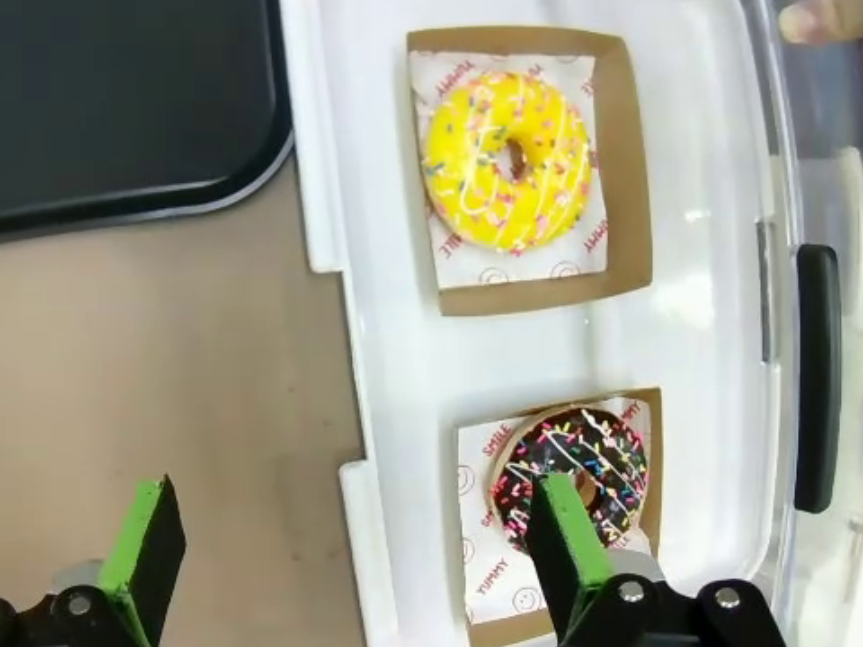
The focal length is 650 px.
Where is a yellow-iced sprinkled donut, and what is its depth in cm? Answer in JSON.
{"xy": [506, 151], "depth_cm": 32.9}
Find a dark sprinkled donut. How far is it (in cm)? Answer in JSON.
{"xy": [572, 439], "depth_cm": 33.2}
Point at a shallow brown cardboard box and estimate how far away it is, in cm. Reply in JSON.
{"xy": [522, 628], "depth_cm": 35.4}
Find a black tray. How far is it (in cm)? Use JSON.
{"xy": [58, 49], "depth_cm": 29.2}
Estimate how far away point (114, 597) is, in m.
0.102
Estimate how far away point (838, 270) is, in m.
0.177
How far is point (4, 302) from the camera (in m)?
0.294
